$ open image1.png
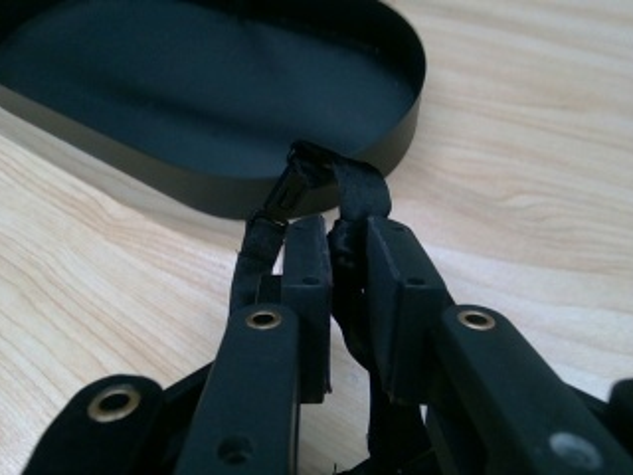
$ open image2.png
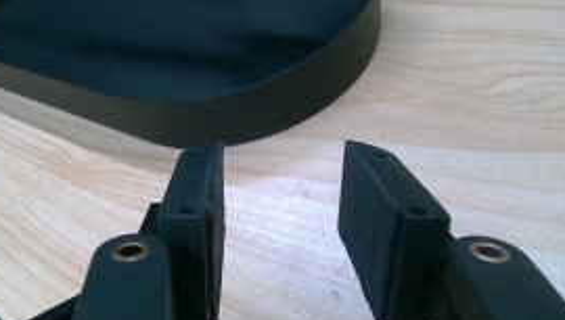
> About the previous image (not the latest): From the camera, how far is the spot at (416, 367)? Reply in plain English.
The range from the camera to the spot at (416, 367) is 80 mm.
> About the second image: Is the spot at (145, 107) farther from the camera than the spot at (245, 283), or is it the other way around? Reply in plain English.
Depth comparison of the spot at (145, 107) and the spot at (245, 283): the farther is the spot at (145, 107).
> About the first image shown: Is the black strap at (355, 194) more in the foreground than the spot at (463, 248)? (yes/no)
yes
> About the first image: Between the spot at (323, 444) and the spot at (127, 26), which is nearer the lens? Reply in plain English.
From the camera's viewpoint, the closer of the spot at (127, 26) and the spot at (323, 444) is the spot at (323, 444).
